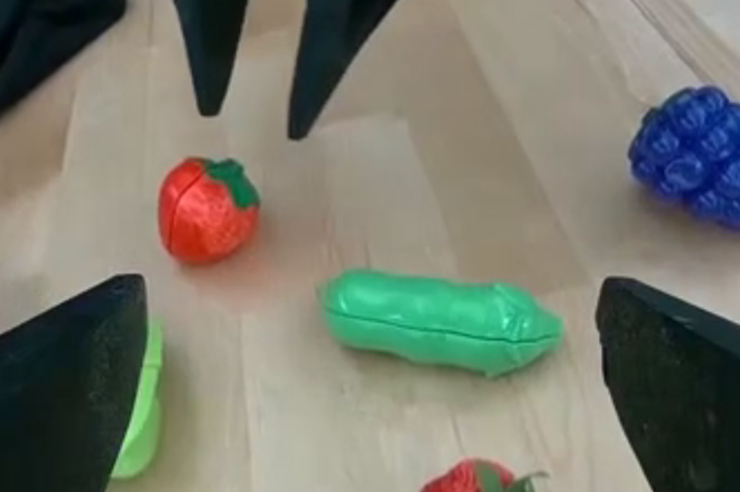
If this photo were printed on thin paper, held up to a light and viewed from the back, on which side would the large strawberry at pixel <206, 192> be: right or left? right
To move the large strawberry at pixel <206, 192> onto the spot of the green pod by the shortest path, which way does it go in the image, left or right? right
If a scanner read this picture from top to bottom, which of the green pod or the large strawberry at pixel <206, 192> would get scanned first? the large strawberry
